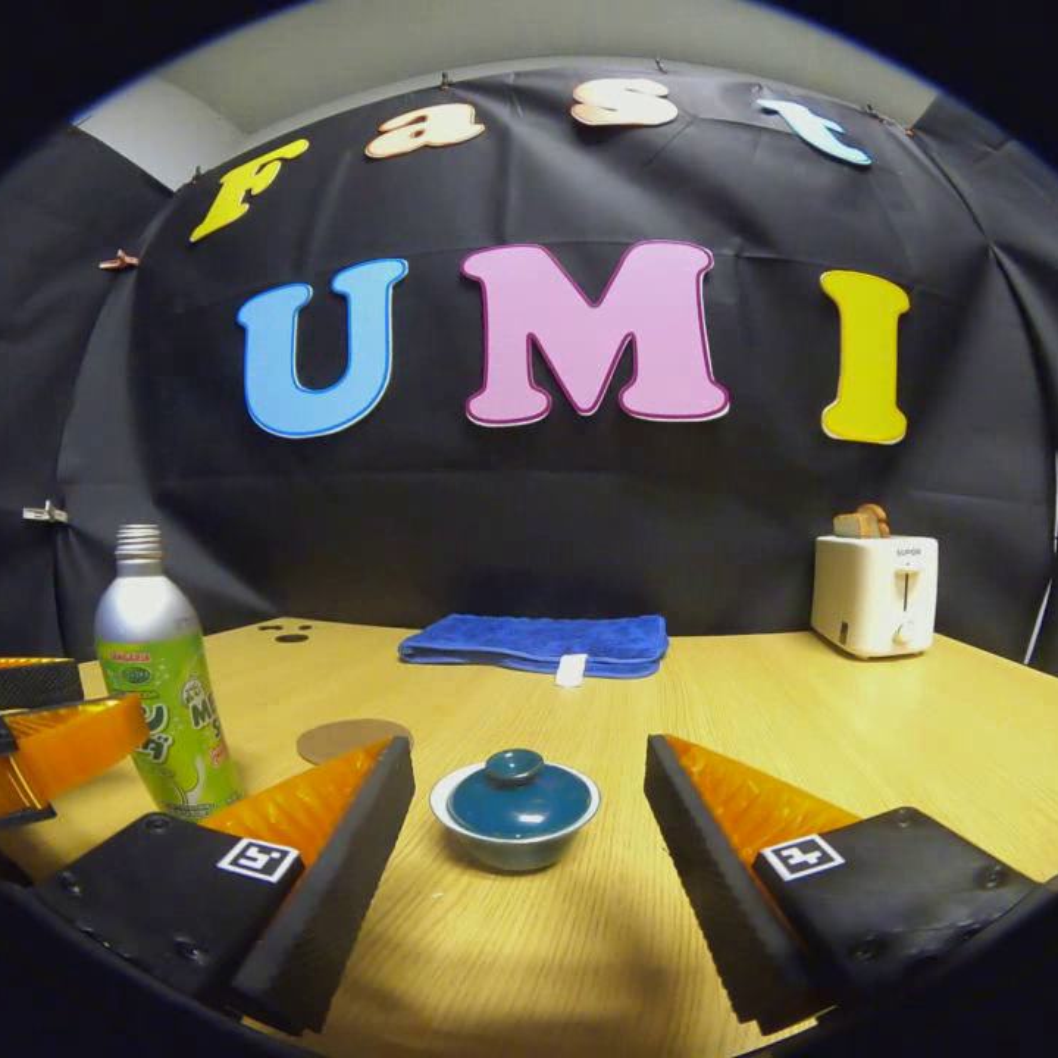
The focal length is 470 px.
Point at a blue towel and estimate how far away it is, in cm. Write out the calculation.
Pixel: (540, 645)
Endpoints: (400, 646), (667, 646)
Apparent size = 667 − 400 = 267 px
Actual size ≈ 35.1 cm
Depth = focal length × actual size / apparent size = 470 × 35.1 / 267 = 61.8 cm
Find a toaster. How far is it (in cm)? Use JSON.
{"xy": [877, 589], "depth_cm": 44.3}
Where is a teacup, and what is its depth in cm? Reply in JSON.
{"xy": [516, 836], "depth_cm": 16.3}
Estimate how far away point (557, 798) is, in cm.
18.3
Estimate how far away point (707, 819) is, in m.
0.087
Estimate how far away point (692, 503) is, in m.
0.636
